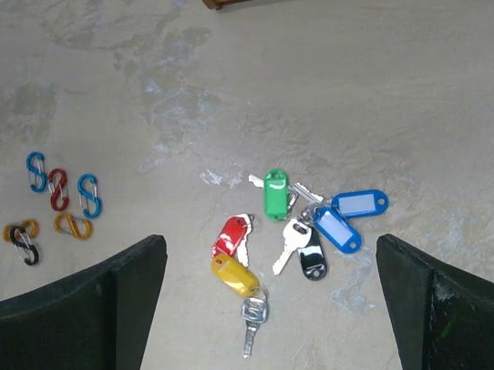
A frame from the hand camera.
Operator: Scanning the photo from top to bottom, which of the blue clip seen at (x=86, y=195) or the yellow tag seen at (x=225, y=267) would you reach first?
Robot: the blue clip
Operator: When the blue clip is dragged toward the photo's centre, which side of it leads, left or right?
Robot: right
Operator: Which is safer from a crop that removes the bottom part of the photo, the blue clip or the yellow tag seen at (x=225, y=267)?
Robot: the blue clip
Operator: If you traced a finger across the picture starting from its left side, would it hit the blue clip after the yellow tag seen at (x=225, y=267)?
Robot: no
